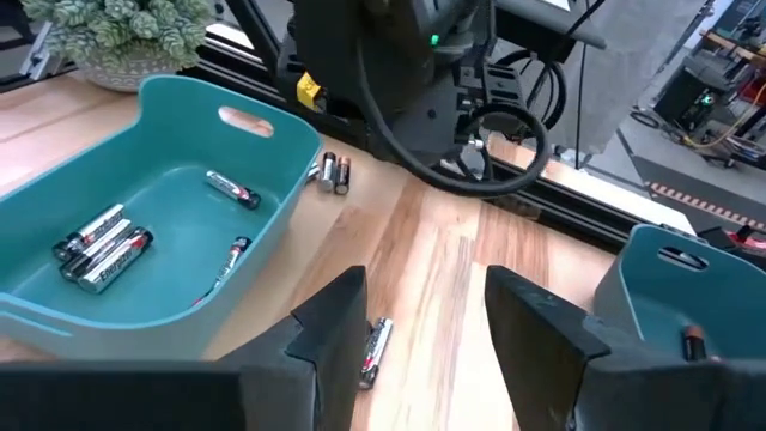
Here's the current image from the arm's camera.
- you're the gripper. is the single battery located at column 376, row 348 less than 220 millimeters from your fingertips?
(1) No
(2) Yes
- (2) Yes
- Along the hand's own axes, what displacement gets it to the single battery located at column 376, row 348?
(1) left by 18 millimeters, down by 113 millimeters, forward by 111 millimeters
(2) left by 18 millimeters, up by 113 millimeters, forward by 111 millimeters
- (1) left by 18 millimeters, down by 113 millimeters, forward by 111 millimeters
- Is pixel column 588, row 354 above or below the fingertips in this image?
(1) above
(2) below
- (2) below
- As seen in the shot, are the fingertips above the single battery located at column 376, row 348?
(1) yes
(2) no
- (1) yes
